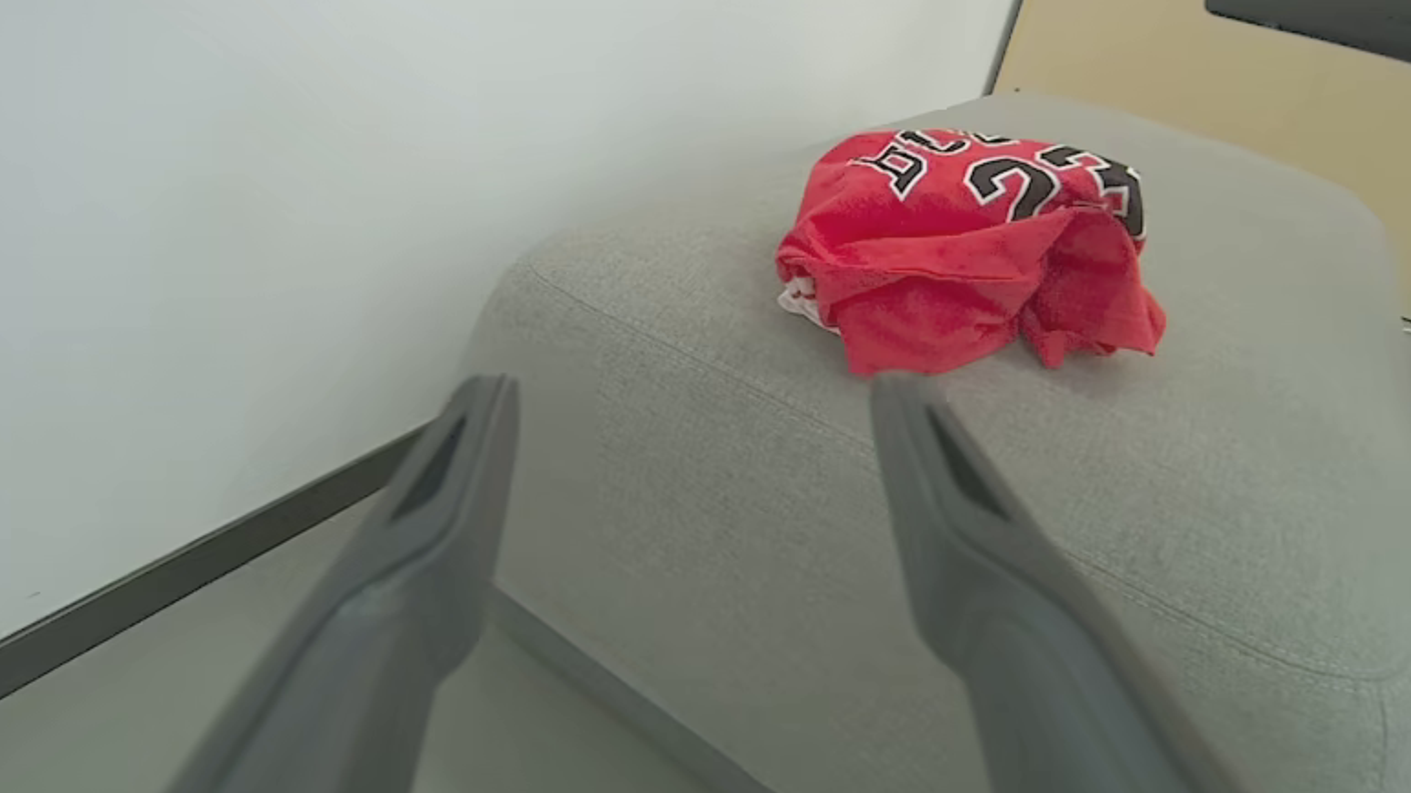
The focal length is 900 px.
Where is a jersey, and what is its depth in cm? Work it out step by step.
Location: (967, 243)
Endpoints: (775, 257), (1140, 243)
Apparent size = √((1140 − 775)² + (257 − 243)²) = 365 px
Real size ≈ 18.2 cm
Distance from the camera = focal length × real size / apparent size = 900 × 18.2 / 365 = 44.9 cm
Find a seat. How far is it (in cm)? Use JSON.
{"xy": [1187, 503], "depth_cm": 40.6}
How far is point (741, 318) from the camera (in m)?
0.495
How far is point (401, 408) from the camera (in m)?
0.821
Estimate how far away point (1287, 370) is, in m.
0.525
